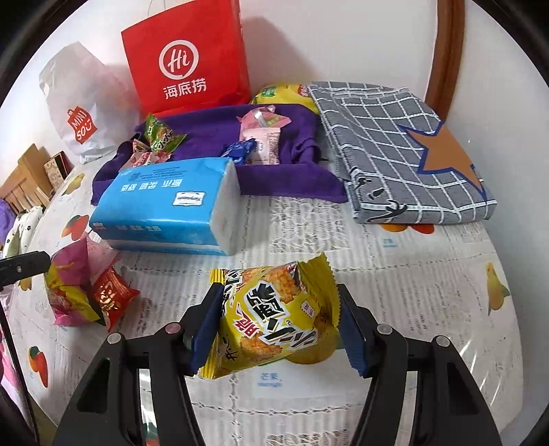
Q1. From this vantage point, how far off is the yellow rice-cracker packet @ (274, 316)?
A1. 7.9 centimeters.

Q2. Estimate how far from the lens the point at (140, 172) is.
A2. 18.8 centimeters.

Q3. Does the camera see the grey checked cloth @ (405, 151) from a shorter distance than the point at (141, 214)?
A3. No.

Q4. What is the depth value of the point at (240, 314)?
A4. 8.5 centimeters.

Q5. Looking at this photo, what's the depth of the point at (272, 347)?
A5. 8.2 centimeters.

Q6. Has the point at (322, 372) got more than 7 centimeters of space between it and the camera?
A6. Yes.

